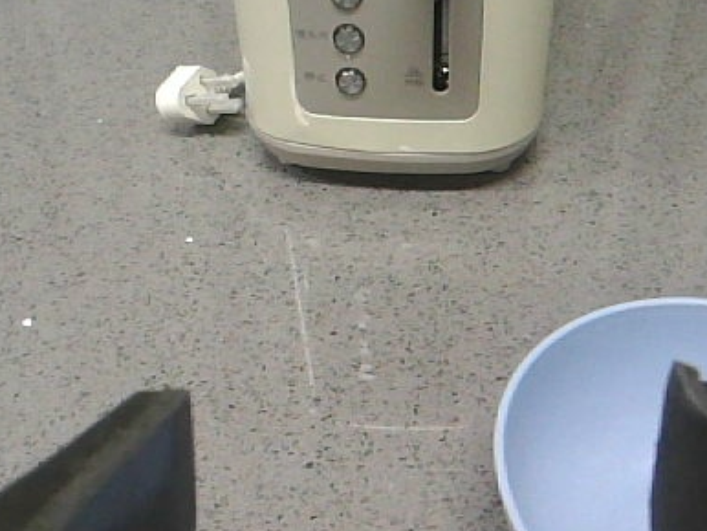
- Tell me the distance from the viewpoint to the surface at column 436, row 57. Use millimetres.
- 389 mm
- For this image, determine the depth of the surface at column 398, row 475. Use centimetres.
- 31.7 cm
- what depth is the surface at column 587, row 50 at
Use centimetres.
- 55.2 cm
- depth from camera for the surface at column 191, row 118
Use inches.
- 18.9 in
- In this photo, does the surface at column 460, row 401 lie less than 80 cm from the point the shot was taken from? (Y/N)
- Y
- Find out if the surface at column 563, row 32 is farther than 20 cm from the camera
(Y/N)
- Y
